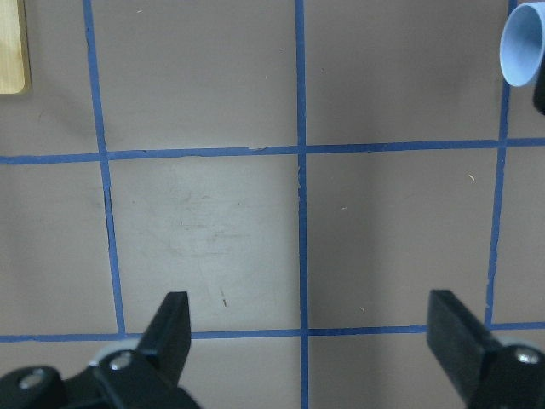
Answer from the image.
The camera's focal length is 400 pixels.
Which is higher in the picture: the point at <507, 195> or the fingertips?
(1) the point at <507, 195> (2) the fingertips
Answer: 1
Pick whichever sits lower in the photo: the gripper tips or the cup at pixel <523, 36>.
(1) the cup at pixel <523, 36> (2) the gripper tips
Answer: 2
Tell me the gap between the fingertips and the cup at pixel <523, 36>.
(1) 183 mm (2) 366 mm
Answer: 2
